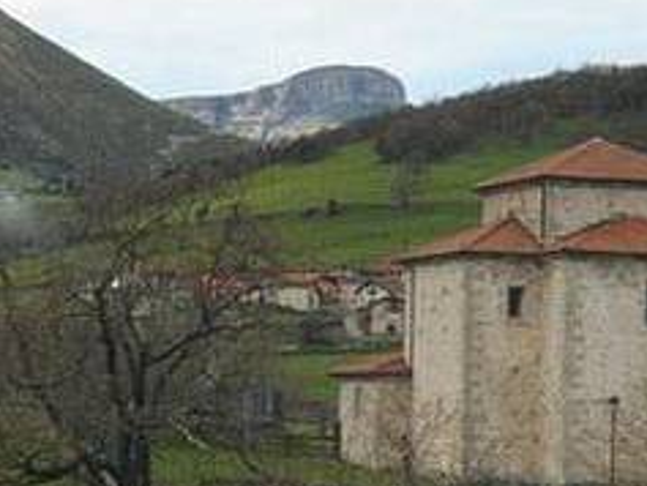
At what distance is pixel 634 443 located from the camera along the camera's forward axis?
196ft

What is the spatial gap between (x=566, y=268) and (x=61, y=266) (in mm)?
28497

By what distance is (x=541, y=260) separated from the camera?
202 ft

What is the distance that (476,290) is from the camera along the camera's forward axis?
202 feet

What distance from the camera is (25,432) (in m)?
27.6

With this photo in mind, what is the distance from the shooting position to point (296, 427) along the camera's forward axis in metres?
73.9

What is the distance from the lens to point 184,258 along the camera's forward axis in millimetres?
34076

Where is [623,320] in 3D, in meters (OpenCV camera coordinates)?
(7.04, 1.82, 60.33)

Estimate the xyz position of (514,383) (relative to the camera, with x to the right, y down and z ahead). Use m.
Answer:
(4.55, 3.35, 61.49)

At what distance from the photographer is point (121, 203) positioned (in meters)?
77.4

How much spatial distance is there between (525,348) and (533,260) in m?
2.13

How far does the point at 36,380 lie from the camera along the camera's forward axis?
23.9 metres

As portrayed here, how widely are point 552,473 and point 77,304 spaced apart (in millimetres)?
34243

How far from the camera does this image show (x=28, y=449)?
2687 centimetres

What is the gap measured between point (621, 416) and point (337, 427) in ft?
44.0

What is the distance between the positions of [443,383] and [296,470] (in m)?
5.30

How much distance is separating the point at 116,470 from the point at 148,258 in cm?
707

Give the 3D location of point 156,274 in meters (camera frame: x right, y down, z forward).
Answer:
(-1.88, 0.36, 29.59)
